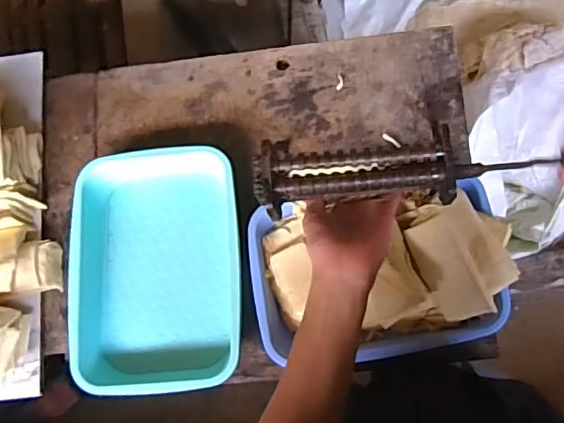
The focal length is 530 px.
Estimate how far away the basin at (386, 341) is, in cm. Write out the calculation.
Edge pixels: (252, 291), (509, 291)
Physical span ~ 32.1 cm
Span in pixels = 509 - 252 = 257 px
Distance = focal length * physical span / span in pixels = 530 * 32.1 / 257 = 66.2 cm
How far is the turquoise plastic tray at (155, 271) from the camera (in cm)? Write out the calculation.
Edge pixels: (157, 147), (157, 395)
Physical span ~ 32.5 cm
Span in pixels = 395 - 147 = 248 px
Distance = focal length * physical span / span in pixels = 530 * 32.5 / 248 = 69.5 cm
